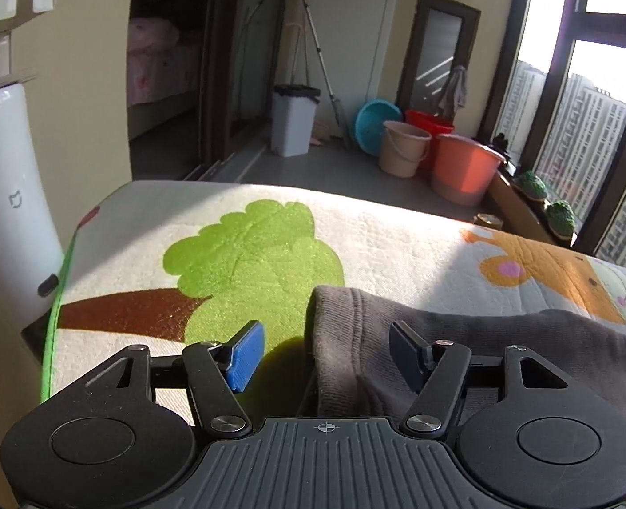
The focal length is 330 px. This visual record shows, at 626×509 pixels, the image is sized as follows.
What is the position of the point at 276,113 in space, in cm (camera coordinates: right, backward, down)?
(-19.8, -164.9, -74.0)

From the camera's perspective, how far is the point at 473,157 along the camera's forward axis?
146.3cm

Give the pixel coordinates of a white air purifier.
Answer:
[4, 197]

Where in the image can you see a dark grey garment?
(505, 333)

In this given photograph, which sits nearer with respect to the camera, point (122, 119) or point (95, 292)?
point (95, 292)

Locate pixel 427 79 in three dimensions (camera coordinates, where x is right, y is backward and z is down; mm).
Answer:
(735, -1857, -1132)

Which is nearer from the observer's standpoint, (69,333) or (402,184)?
(69,333)

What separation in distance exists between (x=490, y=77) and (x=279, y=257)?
2.223 metres

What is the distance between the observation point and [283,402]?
16.7 centimetres

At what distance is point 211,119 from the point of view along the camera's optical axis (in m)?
1.297

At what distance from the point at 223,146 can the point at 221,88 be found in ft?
0.881

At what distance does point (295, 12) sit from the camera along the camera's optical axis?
5.435 ft

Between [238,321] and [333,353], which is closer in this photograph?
[333,353]

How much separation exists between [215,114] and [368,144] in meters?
0.956

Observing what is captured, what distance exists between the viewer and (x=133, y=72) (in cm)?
128.5

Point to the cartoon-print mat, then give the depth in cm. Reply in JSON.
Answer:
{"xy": [258, 241], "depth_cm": 27.2}

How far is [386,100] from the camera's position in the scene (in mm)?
1973

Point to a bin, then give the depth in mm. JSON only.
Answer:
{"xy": [292, 117], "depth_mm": 1614}

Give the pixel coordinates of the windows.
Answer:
(590, 131)

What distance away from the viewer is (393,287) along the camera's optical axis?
0.255 metres

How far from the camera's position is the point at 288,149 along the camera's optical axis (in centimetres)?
172.3

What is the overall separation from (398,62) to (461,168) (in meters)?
0.868
